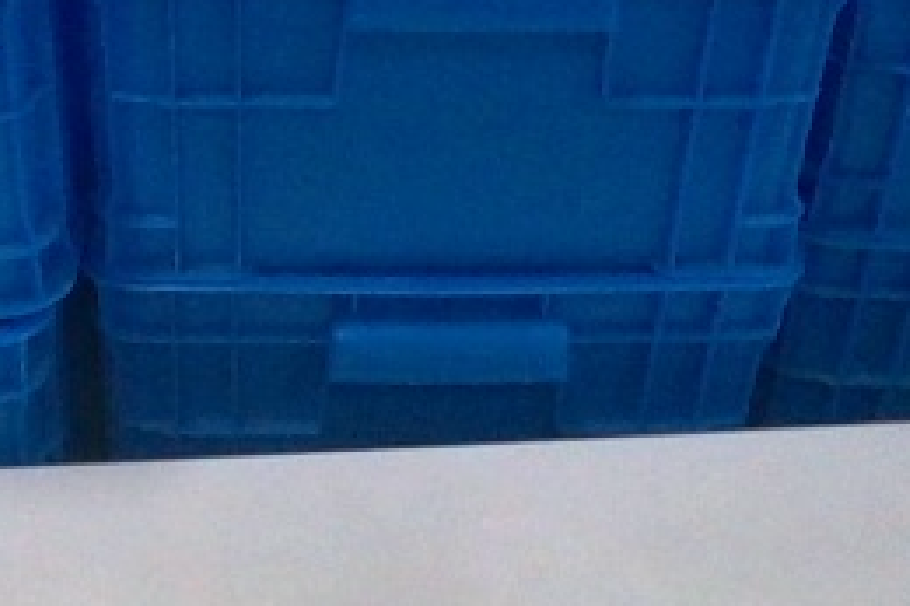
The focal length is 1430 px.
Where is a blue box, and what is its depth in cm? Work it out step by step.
Position in the image: (456, 75)
Opposite edges: (93, 22), (835, 16)
Size in pixels = sqrt((835 - 93)**2 + (22 - 16)**2) = 742 px
Physical size ~ 29.2 cm
Depth = focal length * physical size / size in pixels = 1430 * 29.2 / 742 = 56.3 cm
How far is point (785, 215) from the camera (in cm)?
60.9
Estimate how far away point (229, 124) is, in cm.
56.8
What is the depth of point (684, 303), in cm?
62.0
